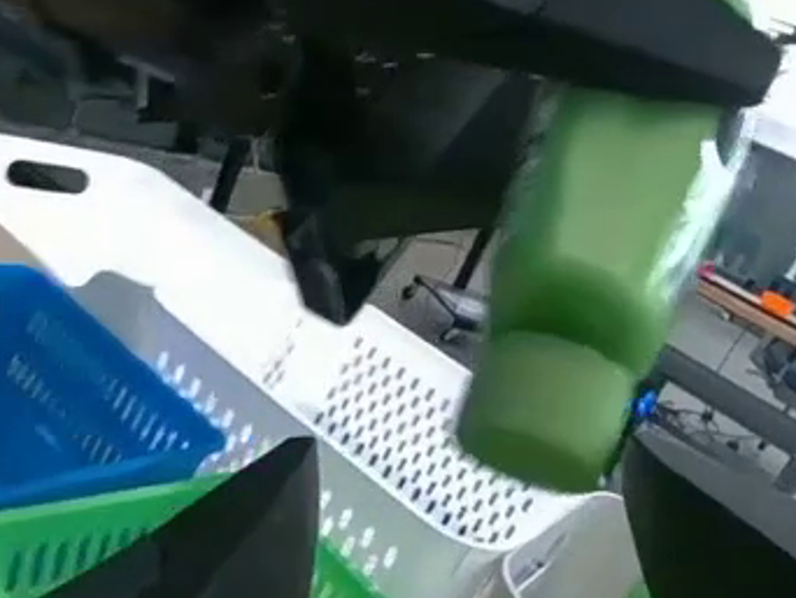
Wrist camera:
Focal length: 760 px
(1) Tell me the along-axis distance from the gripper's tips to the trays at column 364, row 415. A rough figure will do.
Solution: About 12 inches.
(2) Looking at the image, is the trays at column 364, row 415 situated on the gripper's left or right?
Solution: Left.
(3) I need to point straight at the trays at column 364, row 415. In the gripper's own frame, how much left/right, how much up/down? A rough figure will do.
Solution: Left 2 inches; down 6 inches.
